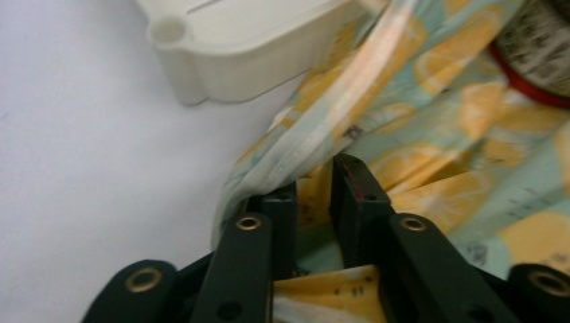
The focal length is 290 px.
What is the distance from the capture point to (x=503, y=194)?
9.7 centimetres

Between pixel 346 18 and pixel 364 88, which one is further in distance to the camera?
pixel 346 18

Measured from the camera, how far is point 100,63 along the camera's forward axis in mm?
147

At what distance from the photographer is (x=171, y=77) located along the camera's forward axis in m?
0.122

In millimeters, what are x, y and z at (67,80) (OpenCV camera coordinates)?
(-107, -40, 142)

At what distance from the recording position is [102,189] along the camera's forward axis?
121 millimetres

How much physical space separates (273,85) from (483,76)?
0.352 ft

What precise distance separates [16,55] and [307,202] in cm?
16.4

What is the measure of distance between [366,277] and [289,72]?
99 millimetres

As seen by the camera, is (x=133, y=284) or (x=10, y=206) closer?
(x=133, y=284)

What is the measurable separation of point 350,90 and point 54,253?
0.122 meters

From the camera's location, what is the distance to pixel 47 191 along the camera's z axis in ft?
0.392

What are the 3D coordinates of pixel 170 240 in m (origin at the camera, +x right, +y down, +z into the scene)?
(-0.045, 0.031, 0.114)

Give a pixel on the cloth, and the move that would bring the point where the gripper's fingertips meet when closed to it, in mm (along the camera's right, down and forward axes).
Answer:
(430, 167), offset (44, -5, -7)

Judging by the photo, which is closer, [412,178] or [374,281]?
[374,281]

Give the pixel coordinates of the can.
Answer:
[537, 46]

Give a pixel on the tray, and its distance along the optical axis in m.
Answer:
(256, 46), 0.109 m

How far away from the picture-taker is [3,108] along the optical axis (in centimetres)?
13.4

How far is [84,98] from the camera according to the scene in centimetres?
13.8

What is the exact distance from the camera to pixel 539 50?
134mm
